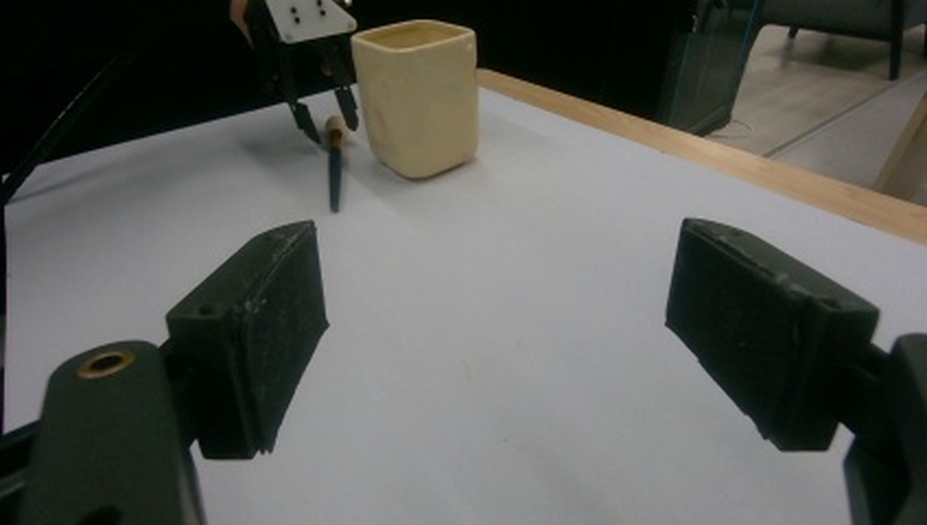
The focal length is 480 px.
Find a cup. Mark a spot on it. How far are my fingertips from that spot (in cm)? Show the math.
Where the fingertips would meet: at (500, 290), depth ≈ 11.2 cm
Cup: at (414, 55), depth ≈ 34.8 cm
Forward = object depth - fingertip depth = 34.8 - 11.2 = 23.6 cm
Right of the fingertips ≈ -4.4 cm
Down from the fingertips ≈ -15.8 cm
Total distance = √(forward² + right² + down²) = √(23.6² + (-4.4)² + (-15.8)²) = 28.7 cm
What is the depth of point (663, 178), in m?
0.40
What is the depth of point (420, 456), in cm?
21.4
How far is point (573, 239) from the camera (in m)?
0.34
